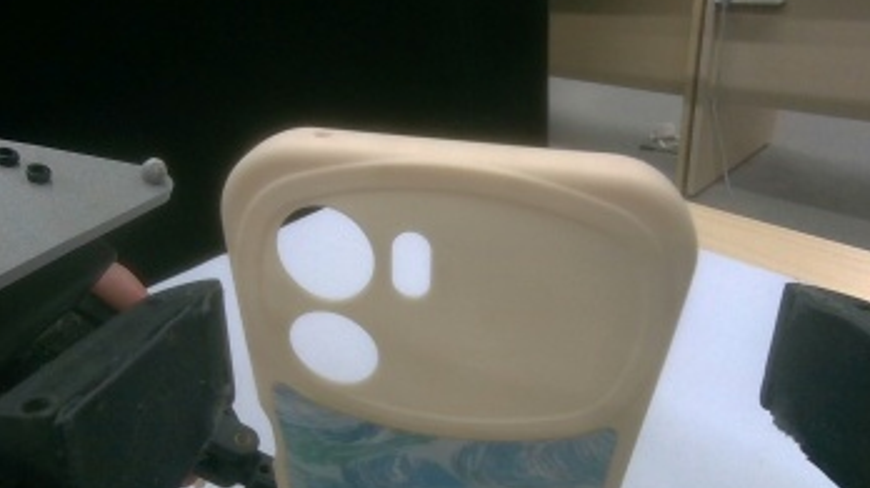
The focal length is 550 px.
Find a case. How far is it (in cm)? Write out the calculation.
Pixel: (466, 324)
Edges: (245, 335), (659, 373)
Size in pixels = sqrt((659 - 245)**2 + (373 - 335)**2) = 416 px
Real size ~ 7.6 cm
Distance from the camera = focal length * real size / size in pixels = 550 * 7.6 / 416 = 10.0 cm
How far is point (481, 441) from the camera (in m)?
0.11
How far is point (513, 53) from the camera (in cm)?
140.6
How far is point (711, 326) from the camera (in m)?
0.34
